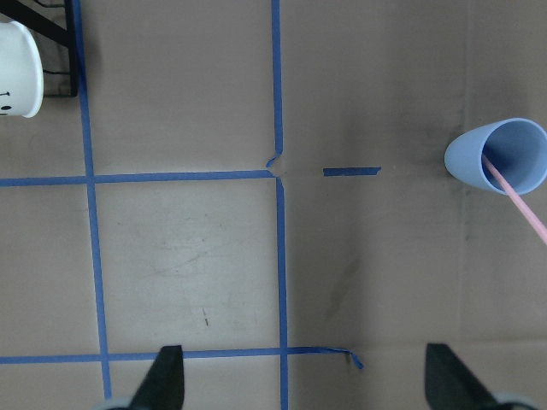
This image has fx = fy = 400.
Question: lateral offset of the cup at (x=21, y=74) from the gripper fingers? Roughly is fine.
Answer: Left: 25 cm.

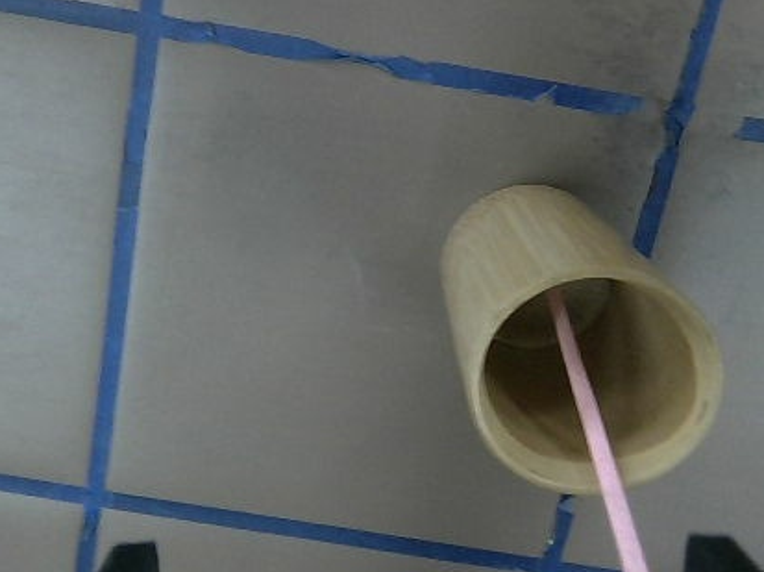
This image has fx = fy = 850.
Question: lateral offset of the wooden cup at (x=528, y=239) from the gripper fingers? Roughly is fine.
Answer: Right: 5 cm.

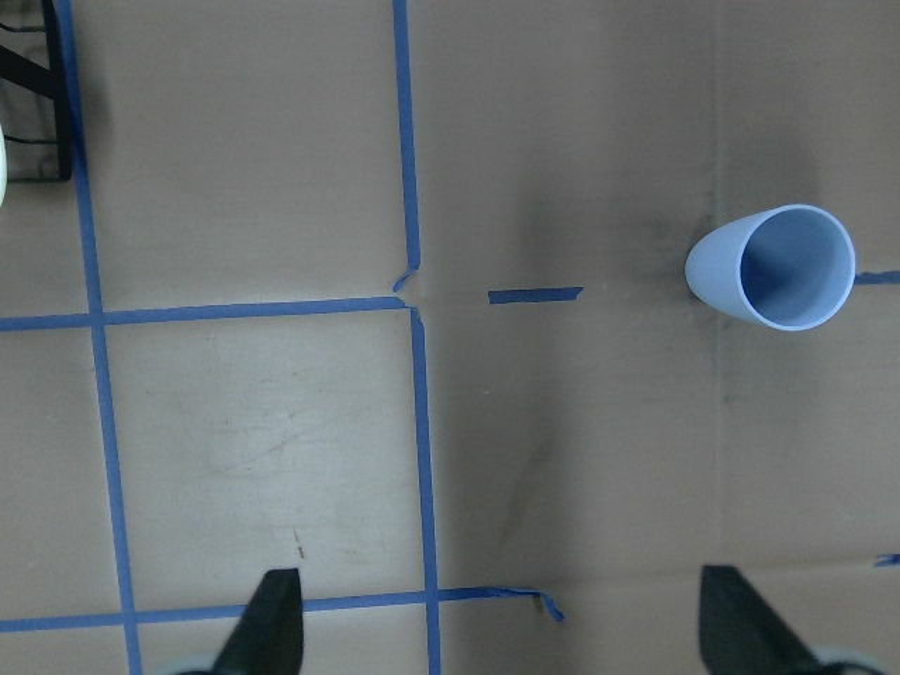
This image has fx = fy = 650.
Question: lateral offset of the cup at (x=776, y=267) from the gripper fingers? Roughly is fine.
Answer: Right: 23 cm.

